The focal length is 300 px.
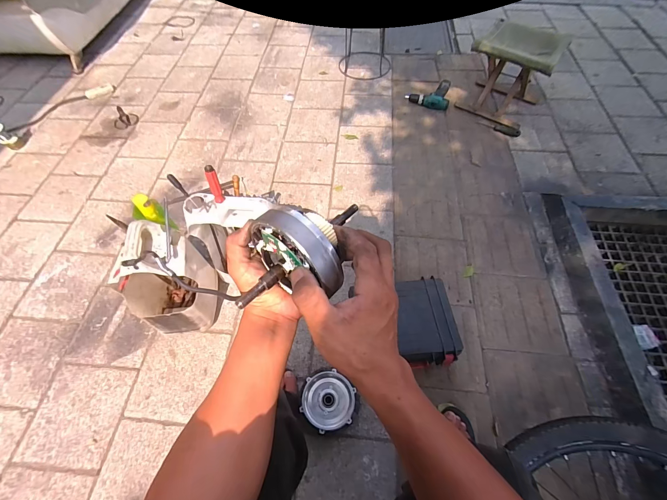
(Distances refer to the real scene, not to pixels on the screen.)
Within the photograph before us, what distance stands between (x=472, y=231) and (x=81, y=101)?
1960 mm

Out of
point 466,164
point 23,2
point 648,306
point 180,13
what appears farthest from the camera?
point 180,13

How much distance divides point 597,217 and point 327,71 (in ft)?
4.485

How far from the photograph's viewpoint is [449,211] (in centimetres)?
111.8

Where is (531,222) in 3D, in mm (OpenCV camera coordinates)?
(711, -98, 1075)

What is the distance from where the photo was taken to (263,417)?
329 mm

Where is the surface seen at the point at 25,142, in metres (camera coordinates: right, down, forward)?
(-1.419, -0.494, 1.378)

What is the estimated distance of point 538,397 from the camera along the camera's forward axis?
31.37 inches

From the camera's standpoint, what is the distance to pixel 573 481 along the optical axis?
2.098 feet

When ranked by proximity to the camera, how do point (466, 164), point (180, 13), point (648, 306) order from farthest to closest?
point (180, 13), point (466, 164), point (648, 306)

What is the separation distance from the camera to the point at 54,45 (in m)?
1.530

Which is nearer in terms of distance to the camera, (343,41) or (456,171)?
(456,171)

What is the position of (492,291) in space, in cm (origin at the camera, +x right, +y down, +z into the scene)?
(50.8, 13.2, 95.4)

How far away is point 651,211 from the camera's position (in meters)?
0.983

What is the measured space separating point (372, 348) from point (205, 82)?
5.846ft

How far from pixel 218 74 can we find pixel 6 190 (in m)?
1.088

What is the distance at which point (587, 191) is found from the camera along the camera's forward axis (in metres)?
1.086

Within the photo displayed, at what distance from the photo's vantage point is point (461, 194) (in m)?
1.144

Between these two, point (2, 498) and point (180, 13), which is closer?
point (2, 498)

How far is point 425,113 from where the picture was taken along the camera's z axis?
53.95 inches

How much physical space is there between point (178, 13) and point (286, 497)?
2621mm

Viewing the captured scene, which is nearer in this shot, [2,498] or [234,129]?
[2,498]

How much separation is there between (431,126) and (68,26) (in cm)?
195.3
